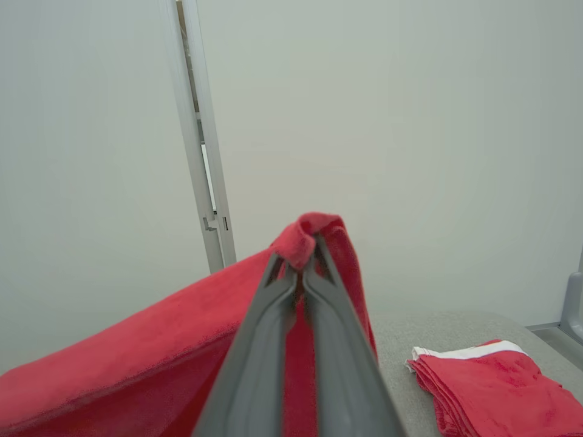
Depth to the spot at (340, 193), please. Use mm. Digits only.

748

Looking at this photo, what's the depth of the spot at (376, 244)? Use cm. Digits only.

78.4

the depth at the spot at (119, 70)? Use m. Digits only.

0.675

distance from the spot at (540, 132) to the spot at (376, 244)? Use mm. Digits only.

487

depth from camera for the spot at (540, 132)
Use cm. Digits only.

72.3

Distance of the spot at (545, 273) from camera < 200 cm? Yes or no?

yes

